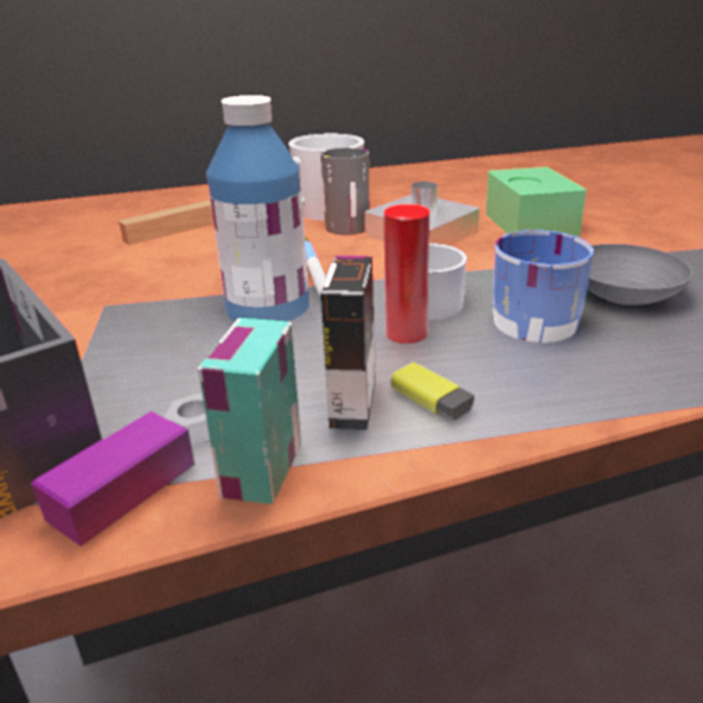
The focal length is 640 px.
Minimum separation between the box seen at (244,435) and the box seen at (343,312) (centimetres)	2
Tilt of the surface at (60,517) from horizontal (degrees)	90
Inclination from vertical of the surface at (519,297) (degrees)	2
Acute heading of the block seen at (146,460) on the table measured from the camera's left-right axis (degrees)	53
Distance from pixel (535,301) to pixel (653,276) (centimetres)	15
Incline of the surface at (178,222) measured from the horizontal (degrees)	90
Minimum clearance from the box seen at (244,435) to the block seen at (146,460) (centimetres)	2
